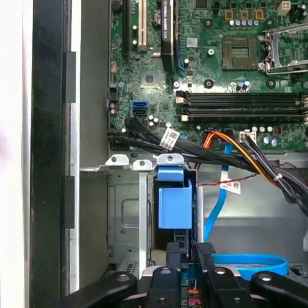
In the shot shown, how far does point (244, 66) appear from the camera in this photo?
30.0cm

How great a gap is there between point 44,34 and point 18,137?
0.730ft

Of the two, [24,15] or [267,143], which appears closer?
[267,143]

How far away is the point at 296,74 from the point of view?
0.287 metres

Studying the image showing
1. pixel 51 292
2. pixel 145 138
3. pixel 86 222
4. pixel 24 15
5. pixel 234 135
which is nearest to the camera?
pixel 51 292

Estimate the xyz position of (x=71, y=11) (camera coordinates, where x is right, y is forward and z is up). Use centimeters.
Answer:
(-5.1, 16.1, 8.8)

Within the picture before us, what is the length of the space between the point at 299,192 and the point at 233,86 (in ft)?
0.471

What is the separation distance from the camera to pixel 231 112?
29.0cm

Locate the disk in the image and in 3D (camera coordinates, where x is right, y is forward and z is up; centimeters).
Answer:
[175, 208], at (1.4, 16.2, -3.5)

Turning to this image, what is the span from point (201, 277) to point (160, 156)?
0.248 ft

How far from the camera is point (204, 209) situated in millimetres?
312

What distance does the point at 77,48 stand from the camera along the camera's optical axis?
0.532 feet

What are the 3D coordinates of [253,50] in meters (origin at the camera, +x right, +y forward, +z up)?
(0.120, 0.300, 0.125)

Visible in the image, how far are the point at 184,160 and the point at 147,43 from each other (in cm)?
16.0

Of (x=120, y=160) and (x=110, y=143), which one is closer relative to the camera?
(x=120, y=160)

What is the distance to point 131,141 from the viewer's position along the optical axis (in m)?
0.257

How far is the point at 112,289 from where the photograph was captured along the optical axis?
99 millimetres

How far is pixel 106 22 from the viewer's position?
0.307m
